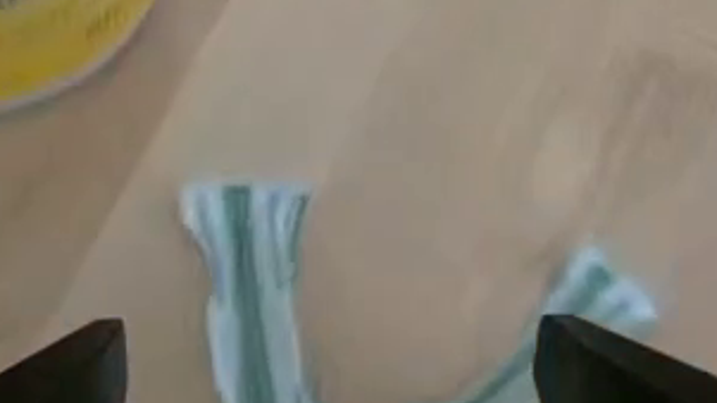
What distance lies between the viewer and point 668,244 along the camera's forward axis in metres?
0.226

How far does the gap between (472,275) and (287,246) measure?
5.0 cm

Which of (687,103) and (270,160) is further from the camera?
(687,103)

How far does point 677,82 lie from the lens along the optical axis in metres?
0.237

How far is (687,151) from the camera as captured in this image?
233 mm

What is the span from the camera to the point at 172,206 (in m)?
0.196

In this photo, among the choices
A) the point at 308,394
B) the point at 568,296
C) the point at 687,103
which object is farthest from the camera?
the point at 687,103

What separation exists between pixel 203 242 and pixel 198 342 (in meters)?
0.026

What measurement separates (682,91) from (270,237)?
0.128 m

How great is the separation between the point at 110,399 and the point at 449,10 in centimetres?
16.3

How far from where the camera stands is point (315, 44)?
214mm

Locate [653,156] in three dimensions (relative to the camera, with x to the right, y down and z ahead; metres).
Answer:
(0.082, -0.013, 0.230)

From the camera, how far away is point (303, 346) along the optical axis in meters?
0.197

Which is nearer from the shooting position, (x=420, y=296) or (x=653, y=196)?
(x=420, y=296)

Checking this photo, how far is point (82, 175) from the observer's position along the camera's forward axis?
0.631ft

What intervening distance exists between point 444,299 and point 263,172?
0.058m

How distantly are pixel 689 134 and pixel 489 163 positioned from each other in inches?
2.39

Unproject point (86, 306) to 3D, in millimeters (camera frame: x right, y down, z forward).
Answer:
(-69, 26, 187)

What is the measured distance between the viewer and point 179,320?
0.627 ft

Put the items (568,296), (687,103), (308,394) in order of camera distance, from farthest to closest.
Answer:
(687,103)
(568,296)
(308,394)

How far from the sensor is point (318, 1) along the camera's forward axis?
0.216 meters

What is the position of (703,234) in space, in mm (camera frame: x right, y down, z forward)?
(95, 9, 229)
